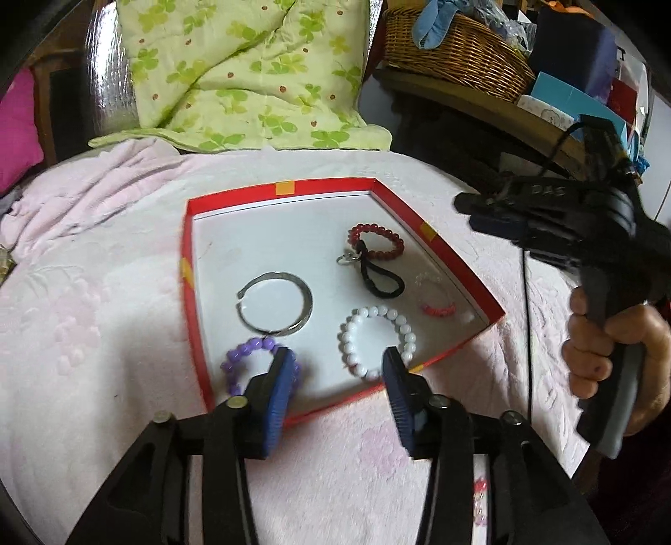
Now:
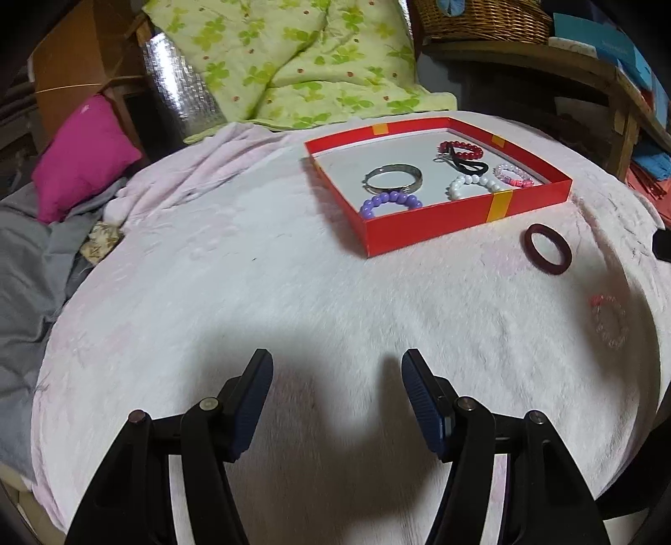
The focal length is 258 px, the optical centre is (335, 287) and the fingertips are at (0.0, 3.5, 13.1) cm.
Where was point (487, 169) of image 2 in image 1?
[401, 288]
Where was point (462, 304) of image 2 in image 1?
[327, 510]
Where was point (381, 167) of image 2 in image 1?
[266, 272]
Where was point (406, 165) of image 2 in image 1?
[297, 277]
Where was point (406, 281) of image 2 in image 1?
[268, 481]
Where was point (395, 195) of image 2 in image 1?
[270, 343]
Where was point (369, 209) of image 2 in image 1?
[231, 365]
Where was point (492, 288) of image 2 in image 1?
[363, 490]
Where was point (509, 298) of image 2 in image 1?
[381, 500]
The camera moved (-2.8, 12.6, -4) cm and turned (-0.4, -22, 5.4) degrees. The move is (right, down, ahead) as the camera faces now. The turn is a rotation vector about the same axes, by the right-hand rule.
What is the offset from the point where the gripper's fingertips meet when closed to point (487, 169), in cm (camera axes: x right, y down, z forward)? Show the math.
In image 1: (401, 288)
Lens distortion: too large to triangulate
Depth ≈ 23.4 cm
Right of the camera ≈ 17.3 cm
Down from the camera ≈ -13.5 cm
Offset = (right, down, depth) - fingertips = (17.3, -13.5, 23.4) - (0.0, 3.5, 13.1) = (17.3, -17.0, 10.3) cm
Between the fingers? no
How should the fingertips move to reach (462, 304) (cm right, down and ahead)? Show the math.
In image 1: (327, 510)
Lens distortion: too large to triangulate
Depth ≈ 14.8 cm
Right of the camera ≈ 8.0 cm
Down from the camera ≈ 1.1 cm
Offset = (right, down, depth) - fingertips = (8.0, 1.1, 14.8) - (0.0, 3.5, 13.1) = (8.0, -2.4, 1.7) cm
Between the fingers? no
